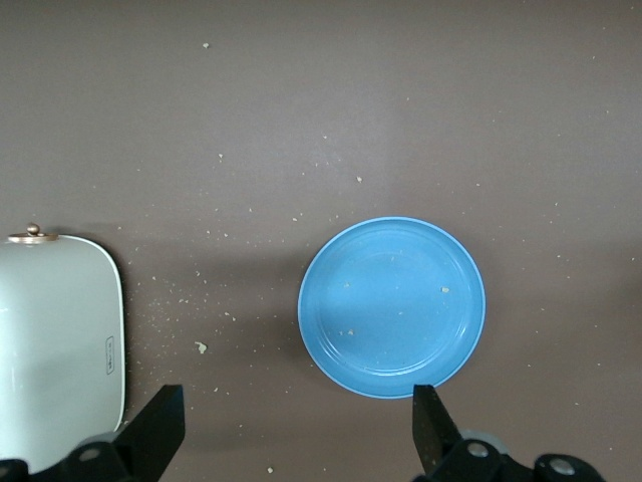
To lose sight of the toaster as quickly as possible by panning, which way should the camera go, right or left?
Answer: Right
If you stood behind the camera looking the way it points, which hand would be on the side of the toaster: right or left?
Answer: Left
